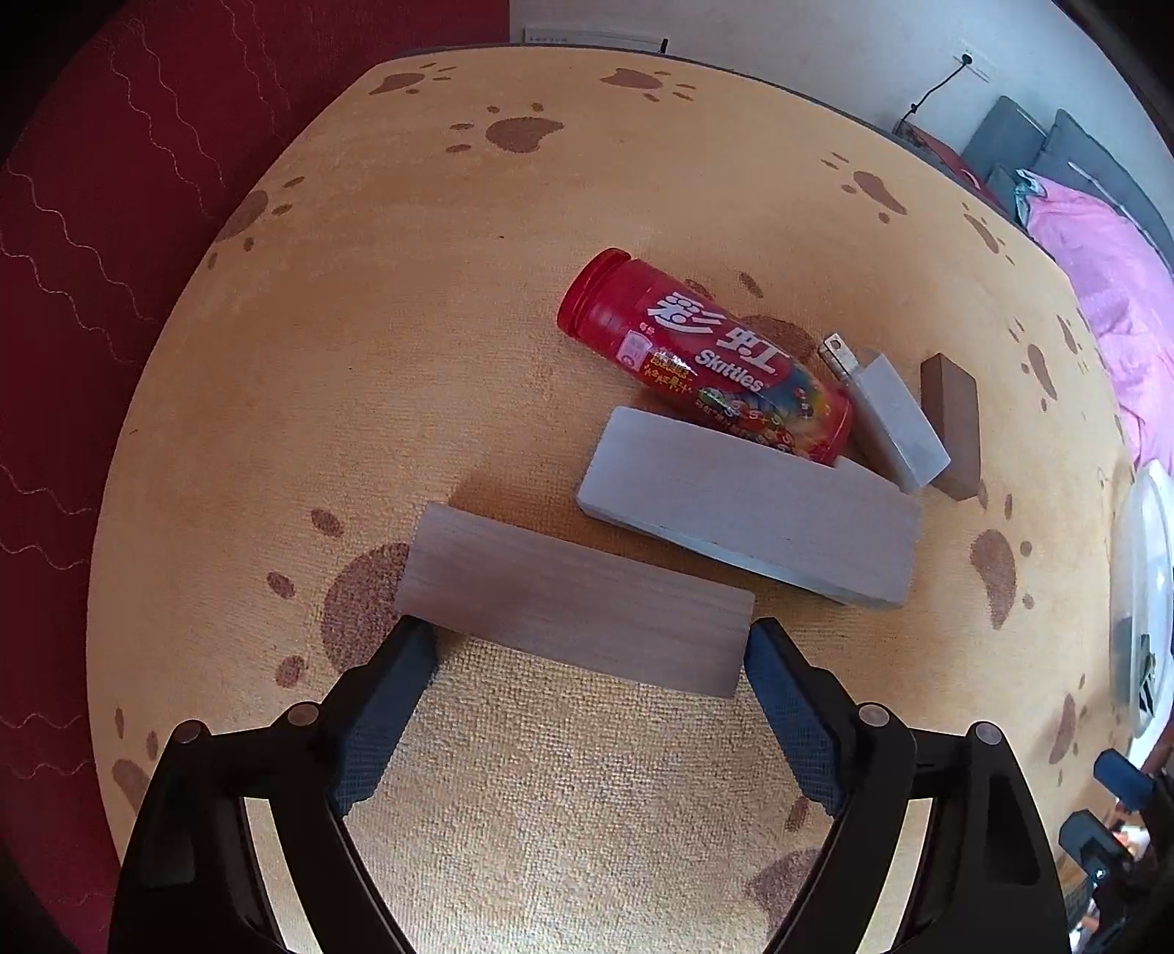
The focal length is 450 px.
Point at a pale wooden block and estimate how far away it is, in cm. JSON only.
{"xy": [483, 577], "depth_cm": 10.5}
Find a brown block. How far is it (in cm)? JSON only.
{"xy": [947, 389], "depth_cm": 14.0}
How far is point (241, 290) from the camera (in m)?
0.14
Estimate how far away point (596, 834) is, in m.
0.10
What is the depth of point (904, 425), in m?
0.12
